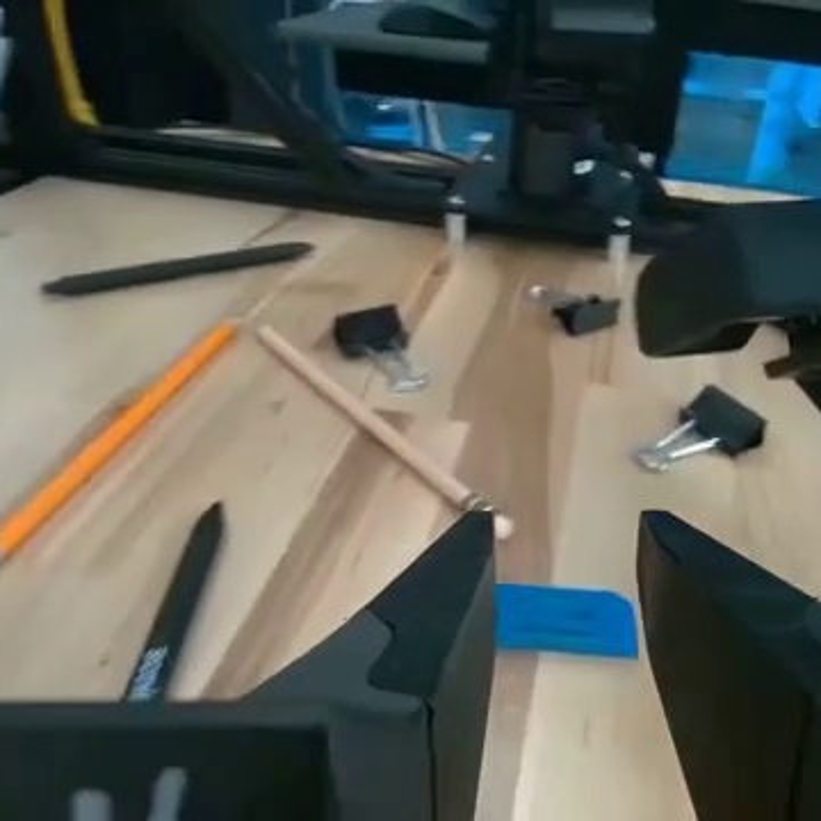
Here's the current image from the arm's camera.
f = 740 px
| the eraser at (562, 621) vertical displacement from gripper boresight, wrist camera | 81 millimetres down |
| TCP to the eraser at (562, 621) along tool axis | 89 millimetres |
